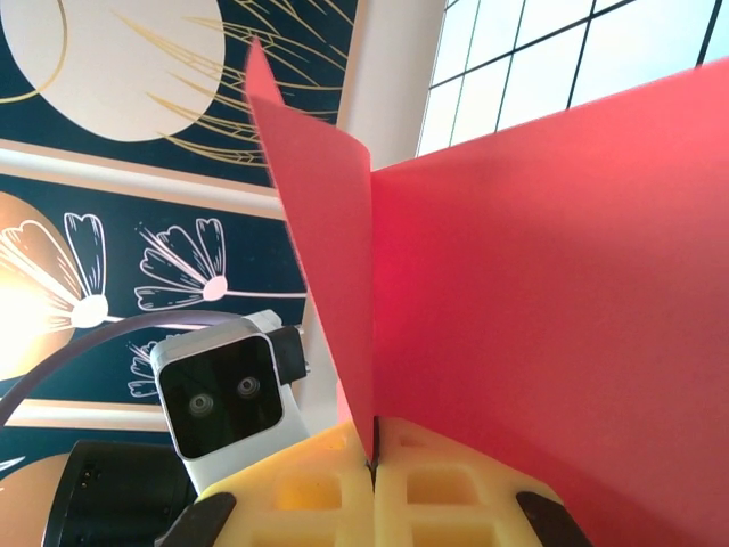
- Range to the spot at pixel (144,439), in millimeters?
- 659 mm.
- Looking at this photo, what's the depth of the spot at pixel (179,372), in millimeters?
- 160 mm.
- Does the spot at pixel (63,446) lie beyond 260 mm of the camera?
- Yes.
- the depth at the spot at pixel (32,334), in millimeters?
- 606 mm.
